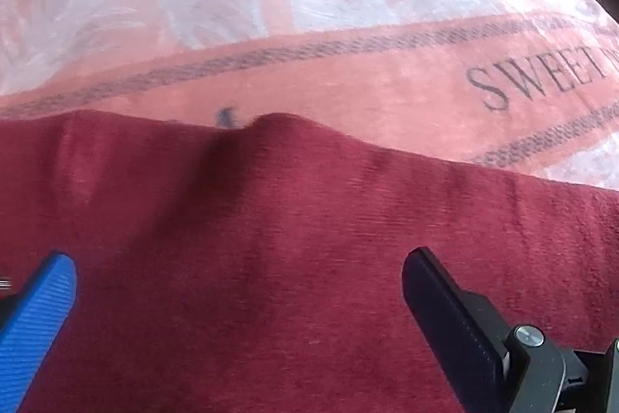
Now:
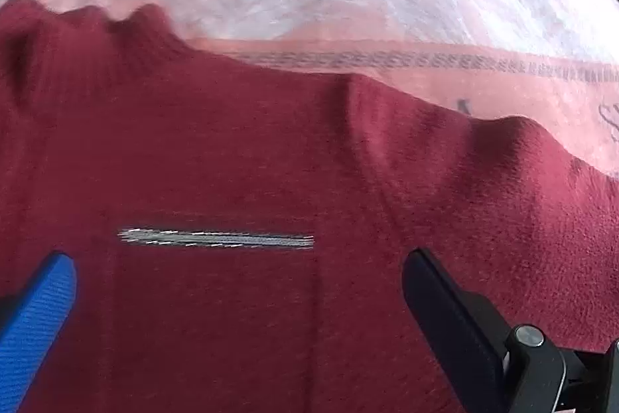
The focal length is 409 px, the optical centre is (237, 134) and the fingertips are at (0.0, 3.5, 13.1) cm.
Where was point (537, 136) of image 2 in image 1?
[292, 136]
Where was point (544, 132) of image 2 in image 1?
[311, 129]
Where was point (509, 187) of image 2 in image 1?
[223, 210]
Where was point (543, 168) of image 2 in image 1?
[297, 176]
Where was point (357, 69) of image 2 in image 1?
[104, 101]
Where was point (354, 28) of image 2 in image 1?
[118, 56]
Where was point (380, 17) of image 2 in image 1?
[153, 35]
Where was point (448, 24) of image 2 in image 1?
[236, 22]
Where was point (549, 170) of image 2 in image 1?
[310, 177]
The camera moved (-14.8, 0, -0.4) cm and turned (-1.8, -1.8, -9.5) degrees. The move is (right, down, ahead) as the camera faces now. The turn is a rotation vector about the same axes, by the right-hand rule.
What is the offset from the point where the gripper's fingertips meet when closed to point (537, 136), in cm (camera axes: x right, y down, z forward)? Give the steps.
In image 1: (292, 136)
Lens distortion: too large to triangulate
Estimated depth ~ 19.6 cm
Right of the camera ~ 17.9 cm
Down from the camera ~ 0.1 cm
From the fingertips = (right, down, depth) - fingertips = (17.9, 0.1, 19.6) - (0.0, 3.5, 13.1) = (17.9, -3.4, 6.5) cm
Is that point where the fingertips would close? no
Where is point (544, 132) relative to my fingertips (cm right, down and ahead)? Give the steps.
In image 1: (311, 129)
Lens distortion: too large to triangulate
Estimated depth ~ 20.0 cm
Right of the camera ~ 19.0 cm
Down from the camera ~ -0.1 cm
From the fingertips = (right, down, depth) - fingertips = (19.0, -0.1, 20.0) - (0.0, 3.5, 13.1) = (19.0, -3.6, 6.9) cm
Is that point where the fingertips would close? no
